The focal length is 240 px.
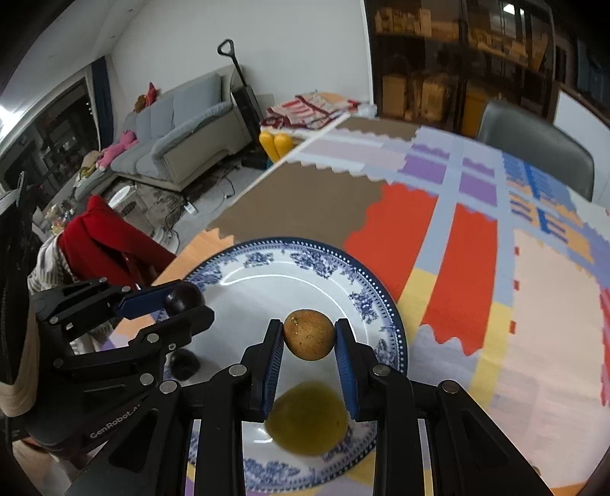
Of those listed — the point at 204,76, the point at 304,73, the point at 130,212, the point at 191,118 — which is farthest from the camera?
the point at 204,76

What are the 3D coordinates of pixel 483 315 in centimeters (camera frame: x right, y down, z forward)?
(15.3, 4.6, 16.0)

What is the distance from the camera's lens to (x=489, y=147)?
33.2cm

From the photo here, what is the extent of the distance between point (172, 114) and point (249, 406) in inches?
109.09

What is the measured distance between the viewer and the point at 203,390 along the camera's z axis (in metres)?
0.070

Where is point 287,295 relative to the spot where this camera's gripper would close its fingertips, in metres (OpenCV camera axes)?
(-0.019, -0.009, 0.071)

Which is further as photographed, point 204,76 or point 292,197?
point 204,76

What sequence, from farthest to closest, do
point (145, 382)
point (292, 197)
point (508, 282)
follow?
point (292, 197), point (508, 282), point (145, 382)

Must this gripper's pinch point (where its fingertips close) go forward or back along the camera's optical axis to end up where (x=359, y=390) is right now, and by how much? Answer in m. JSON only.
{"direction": "back", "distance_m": 0.059}

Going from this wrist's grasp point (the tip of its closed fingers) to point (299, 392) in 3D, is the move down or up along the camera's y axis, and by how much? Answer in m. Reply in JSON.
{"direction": "down", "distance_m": 0.034}

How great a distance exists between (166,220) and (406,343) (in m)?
1.898

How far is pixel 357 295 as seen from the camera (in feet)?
0.602

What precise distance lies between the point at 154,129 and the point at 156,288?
3057 millimetres

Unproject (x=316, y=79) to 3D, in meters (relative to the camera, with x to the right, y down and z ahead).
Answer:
(0.052, -1.213, 1.212)

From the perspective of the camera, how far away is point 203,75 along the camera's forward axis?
149.3 cm

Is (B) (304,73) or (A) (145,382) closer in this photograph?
(A) (145,382)

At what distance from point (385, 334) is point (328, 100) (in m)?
1.424

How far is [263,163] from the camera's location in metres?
1.710

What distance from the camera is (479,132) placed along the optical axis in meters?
0.360

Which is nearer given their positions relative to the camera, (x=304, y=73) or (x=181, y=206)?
(x=304, y=73)

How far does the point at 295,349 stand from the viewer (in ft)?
0.349

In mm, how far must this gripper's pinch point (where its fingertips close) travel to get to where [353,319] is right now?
57

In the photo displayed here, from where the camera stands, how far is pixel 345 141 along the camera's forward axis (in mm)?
375

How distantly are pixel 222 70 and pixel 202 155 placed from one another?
0.804m

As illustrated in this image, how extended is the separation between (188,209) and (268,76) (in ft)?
3.892

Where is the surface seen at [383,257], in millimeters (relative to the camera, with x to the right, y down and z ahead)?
(70, -6, 215)

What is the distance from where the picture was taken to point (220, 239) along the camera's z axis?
0.857 feet
